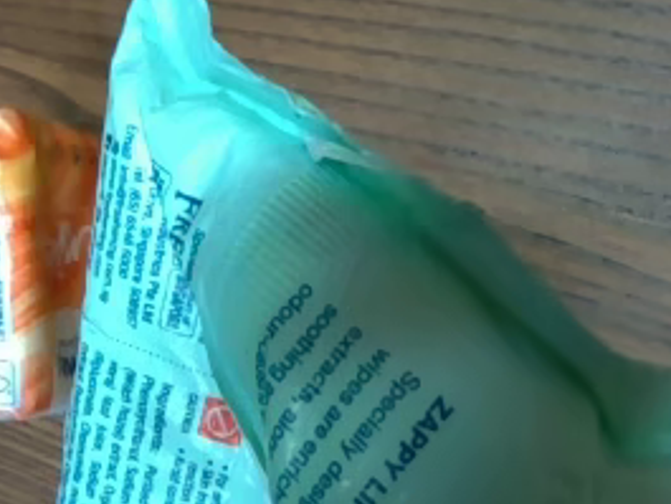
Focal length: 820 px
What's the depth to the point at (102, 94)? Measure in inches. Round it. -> Approx. 10 in.
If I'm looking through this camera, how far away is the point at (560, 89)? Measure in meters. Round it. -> Approx. 0.22 m.
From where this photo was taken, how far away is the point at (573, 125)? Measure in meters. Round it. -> Approx. 0.21 m.
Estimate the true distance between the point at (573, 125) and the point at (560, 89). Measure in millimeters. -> Approx. 10 mm.
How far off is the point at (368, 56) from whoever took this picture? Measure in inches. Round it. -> Approx. 9 in.
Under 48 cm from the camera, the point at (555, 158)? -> Yes.
